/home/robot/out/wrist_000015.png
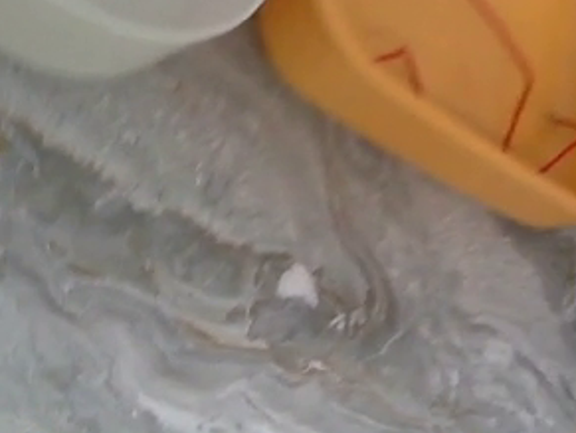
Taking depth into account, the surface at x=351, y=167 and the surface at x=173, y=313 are 11.5 cm apart.
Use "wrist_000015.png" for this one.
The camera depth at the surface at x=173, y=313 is 32.0 cm.
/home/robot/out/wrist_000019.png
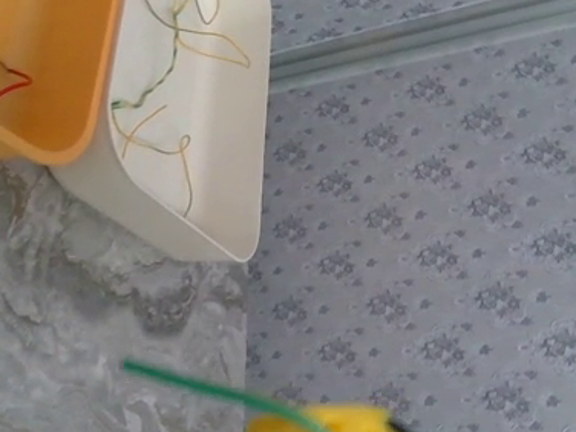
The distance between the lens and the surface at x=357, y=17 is 83.5 cm.
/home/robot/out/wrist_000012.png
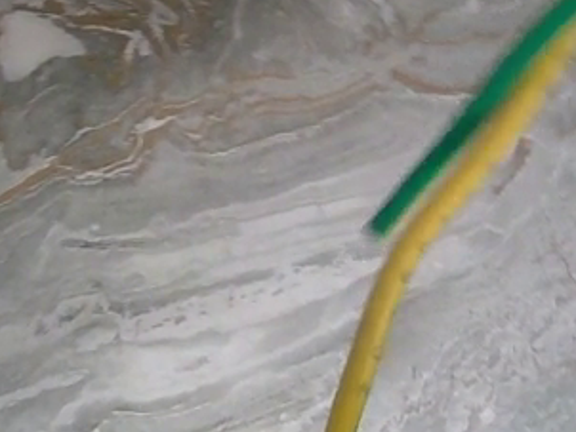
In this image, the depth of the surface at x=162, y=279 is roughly 19.7 cm.
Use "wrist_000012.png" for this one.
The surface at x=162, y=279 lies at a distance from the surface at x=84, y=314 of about 2.2 cm.
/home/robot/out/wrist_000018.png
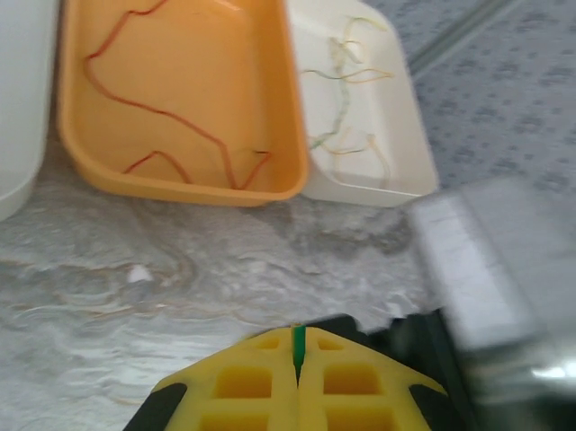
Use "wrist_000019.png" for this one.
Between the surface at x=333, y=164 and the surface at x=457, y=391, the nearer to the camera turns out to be the surface at x=457, y=391.
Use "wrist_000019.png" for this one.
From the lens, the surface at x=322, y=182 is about 85.2 cm away.
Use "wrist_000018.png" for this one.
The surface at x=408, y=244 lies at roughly 59.1 cm from the camera.
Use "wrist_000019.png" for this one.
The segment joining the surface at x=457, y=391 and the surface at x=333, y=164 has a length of 34.1 cm.
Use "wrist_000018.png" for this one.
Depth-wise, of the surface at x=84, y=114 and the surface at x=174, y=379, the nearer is the surface at x=174, y=379.
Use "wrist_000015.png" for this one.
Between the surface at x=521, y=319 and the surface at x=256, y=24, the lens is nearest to the surface at x=256, y=24.
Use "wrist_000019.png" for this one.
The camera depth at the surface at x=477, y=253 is 74.7 cm.
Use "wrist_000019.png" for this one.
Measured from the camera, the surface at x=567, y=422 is 65.6 cm away.
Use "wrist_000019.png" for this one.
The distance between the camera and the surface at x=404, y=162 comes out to 81.9 cm.
